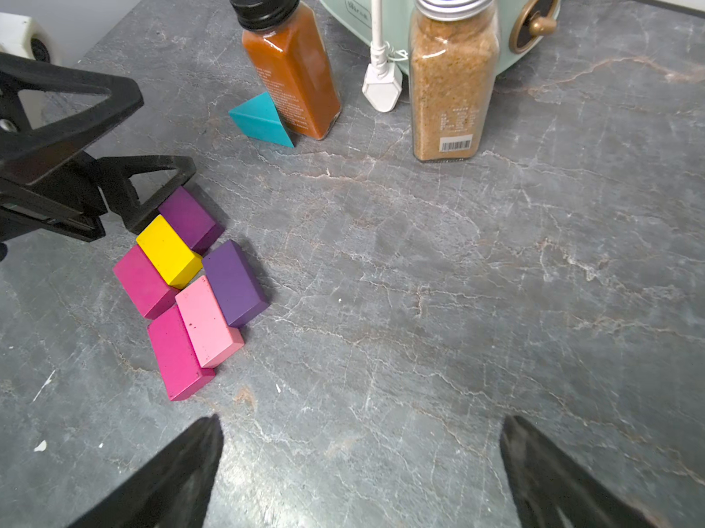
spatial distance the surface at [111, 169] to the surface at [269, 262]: 166mm
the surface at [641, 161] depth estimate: 202mm
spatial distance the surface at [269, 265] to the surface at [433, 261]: 130mm
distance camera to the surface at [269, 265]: 244mm
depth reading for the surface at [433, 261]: 213mm
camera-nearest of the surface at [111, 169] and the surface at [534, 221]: the surface at [534, 221]
